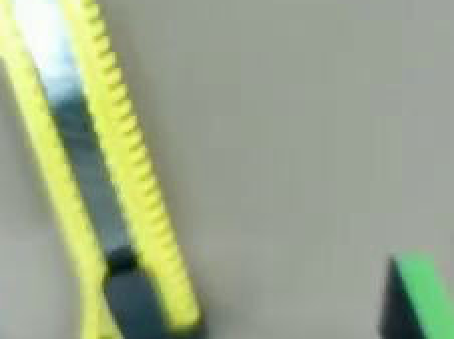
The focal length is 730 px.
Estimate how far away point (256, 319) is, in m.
0.190
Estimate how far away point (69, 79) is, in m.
0.164
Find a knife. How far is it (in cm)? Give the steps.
Location: (71, 115)
Opposite edges: (28, 146), (135, 117)
Apparent size = sqrt((135 - 28)**2 + (146 - 117)**2) = 111 px
Real size ~ 2.6 cm
Depth = focal length * real size / apparent size = 730 * 2.6 / 111 = 17.1 cm
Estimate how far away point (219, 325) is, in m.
0.190
